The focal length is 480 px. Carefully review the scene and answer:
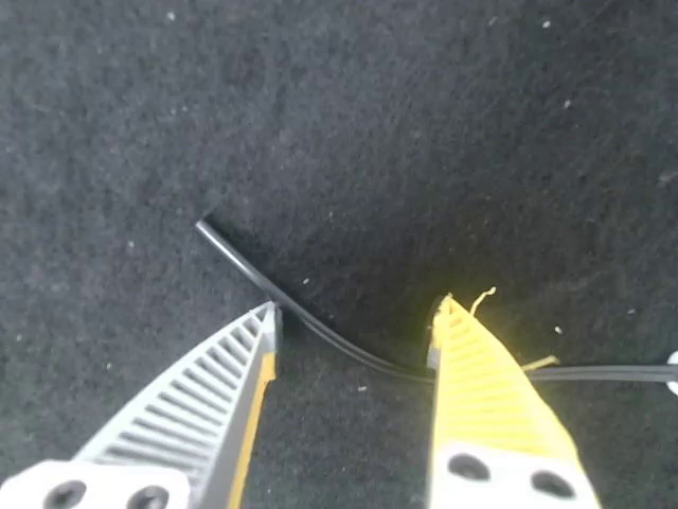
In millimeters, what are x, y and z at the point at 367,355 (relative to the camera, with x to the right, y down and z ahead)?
(11, 28, 126)

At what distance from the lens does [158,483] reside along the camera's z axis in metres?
0.070

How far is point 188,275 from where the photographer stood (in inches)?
4.60

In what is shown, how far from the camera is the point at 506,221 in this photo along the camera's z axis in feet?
0.379

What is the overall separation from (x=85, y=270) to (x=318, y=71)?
0.071 meters

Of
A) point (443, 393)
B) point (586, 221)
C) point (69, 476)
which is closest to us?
point (69, 476)

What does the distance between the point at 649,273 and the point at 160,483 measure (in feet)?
0.398

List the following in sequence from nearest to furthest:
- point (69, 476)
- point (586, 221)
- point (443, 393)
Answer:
point (69, 476) → point (443, 393) → point (586, 221)

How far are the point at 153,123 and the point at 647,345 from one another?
137mm

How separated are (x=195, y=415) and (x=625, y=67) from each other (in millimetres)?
114

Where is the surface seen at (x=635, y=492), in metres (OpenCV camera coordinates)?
(0.095, 0.075, 0.147)

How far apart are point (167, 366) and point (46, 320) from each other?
0.031 m

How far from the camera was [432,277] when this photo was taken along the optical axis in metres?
0.120

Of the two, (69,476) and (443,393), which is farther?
(443,393)

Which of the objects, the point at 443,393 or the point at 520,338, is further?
the point at 520,338

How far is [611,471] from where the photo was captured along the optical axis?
144mm

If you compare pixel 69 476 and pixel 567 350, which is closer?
pixel 69 476

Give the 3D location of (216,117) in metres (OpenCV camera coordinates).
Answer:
(-0.024, -0.028, 0.104)

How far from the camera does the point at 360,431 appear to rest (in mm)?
136

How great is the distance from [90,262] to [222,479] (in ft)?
0.203

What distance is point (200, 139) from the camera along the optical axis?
10.6cm

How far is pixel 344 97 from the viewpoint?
0.104 meters

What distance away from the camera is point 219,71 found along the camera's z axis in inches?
3.98
